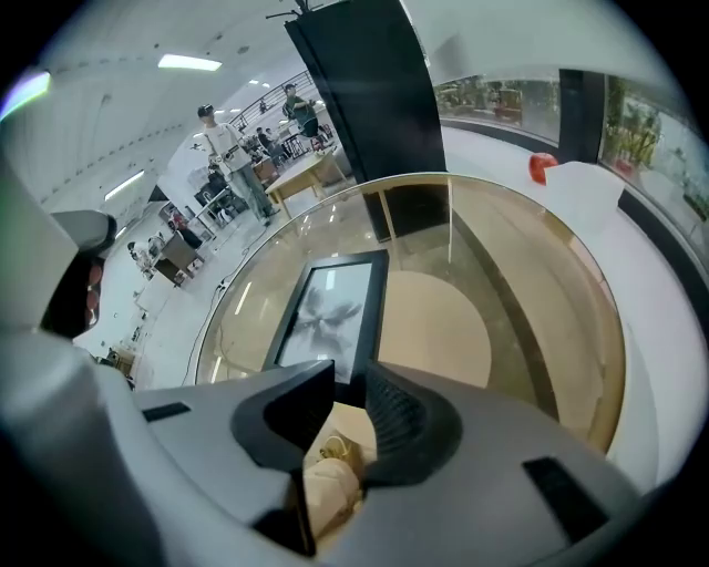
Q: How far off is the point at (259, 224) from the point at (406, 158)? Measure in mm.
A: About 2415 mm
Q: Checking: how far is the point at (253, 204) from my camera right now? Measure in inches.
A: About 79.8 in
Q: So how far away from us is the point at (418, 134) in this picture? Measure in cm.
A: About 50.4 cm
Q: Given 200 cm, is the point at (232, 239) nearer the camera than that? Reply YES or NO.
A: NO
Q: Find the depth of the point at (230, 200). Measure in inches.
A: About 149.4 in
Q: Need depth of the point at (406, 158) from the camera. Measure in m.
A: About 0.583 m
